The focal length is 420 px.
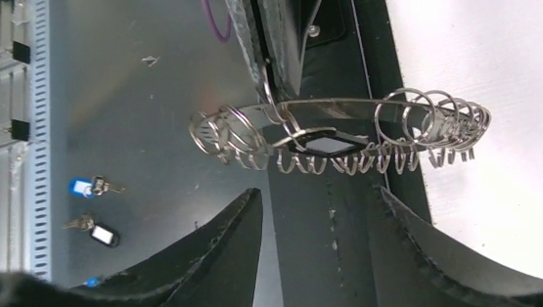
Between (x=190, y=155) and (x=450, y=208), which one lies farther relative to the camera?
(x=190, y=155)

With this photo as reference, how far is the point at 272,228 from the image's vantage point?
1.534ft

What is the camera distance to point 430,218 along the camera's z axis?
1.303 feet

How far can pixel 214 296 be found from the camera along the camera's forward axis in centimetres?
8.0

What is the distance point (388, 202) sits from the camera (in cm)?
12.3

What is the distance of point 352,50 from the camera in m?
0.458

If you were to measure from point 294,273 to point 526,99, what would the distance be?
0.289 metres

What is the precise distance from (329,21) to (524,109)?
0.227 metres

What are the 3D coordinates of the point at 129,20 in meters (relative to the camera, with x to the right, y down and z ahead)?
(-0.196, -0.187, 0.610)

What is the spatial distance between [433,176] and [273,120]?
0.287 meters

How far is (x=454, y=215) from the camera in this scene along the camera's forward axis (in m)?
0.387

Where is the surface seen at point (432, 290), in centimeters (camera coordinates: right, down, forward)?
(2.5, 2.1, 6.4)

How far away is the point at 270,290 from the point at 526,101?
32.2 centimetres

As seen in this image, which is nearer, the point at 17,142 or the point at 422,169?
the point at 422,169

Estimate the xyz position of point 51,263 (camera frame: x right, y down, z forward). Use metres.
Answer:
(-0.293, 0.148, 0.603)

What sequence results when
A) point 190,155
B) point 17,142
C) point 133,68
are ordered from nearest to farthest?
point 190,155, point 133,68, point 17,142

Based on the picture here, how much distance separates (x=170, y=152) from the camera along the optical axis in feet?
1.784

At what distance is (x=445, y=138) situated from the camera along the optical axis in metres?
0.173

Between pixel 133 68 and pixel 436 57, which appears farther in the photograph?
pixel 133 68

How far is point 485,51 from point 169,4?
40.8 centimetres

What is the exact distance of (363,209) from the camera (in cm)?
42.8

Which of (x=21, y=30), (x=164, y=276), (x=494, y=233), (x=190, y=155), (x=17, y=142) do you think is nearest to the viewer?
(x=164, y=276)

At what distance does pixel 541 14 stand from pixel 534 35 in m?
0.023
